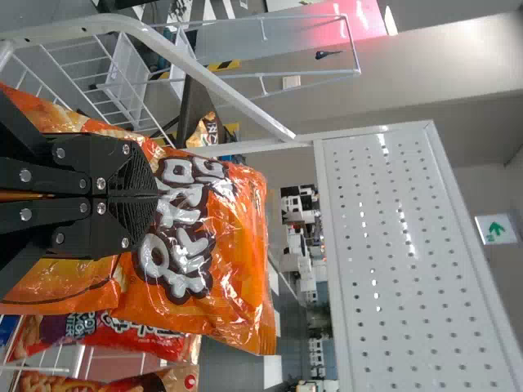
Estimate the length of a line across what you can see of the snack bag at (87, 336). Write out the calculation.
Real span ≈ 20.1 cm
Edge pixels: (17, 335), (200, 338)
Apparent span = sqrt((200 - 17)^2 + (338 - 335)^2) = 183 px
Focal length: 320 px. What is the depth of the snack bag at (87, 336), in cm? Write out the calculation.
Distance from the camera = focal length * real span / apparent span = 320 * 20.1 / 183 = 35.1 cm
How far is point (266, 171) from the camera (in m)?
2.466
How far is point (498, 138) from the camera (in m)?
2.076
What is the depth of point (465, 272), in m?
0.387
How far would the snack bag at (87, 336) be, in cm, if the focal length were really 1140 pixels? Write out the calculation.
Distance from the camera = focal length * real span / apparent span = 1140 * 20.1 / 183 = 125.2 cm
